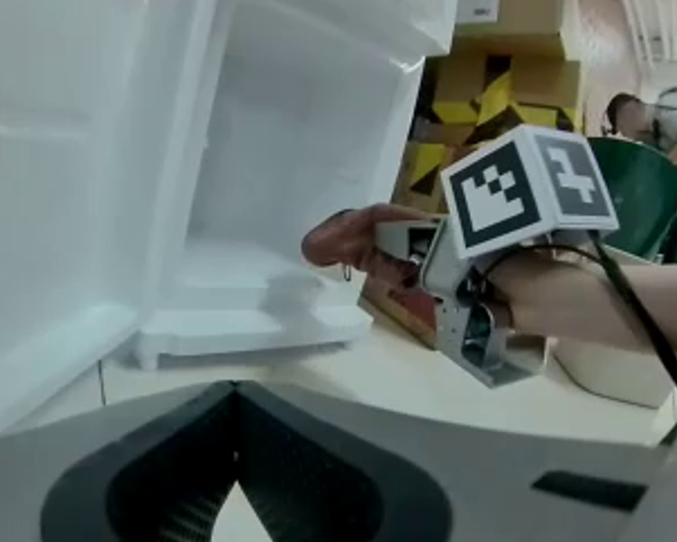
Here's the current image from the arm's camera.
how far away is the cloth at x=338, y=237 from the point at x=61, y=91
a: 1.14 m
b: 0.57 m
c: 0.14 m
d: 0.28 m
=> d: 0.28 m
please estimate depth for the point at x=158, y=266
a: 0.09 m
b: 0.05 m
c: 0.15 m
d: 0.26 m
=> d: 0.26 m
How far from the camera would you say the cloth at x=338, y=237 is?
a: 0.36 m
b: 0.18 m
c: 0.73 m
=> a: 0.36 m
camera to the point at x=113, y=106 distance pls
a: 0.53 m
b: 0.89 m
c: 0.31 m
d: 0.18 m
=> d: 0.18 m
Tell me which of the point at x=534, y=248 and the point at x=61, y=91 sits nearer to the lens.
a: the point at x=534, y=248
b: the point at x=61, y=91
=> b: the point at x=61, y=91
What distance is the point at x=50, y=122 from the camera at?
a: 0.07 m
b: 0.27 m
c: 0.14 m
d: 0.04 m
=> c: 0.14 m
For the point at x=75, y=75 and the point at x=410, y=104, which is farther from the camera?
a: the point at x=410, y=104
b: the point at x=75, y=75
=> a: the point at x=410, y=104
